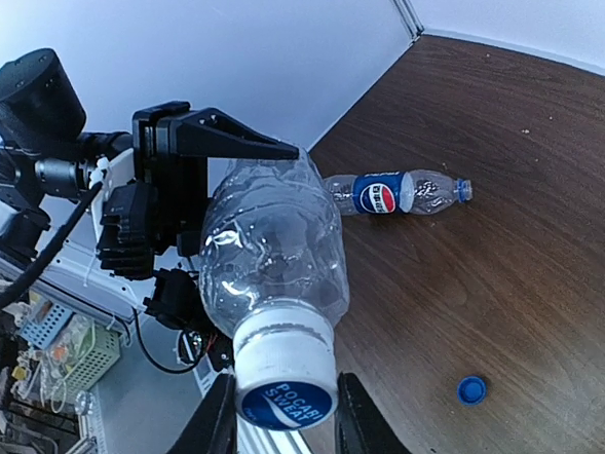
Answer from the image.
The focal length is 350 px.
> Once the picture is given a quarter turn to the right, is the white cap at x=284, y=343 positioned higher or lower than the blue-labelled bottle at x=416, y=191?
higher
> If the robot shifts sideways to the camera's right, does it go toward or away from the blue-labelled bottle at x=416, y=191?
toward
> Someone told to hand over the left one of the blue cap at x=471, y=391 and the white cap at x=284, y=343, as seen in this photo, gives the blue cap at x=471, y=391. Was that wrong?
yes
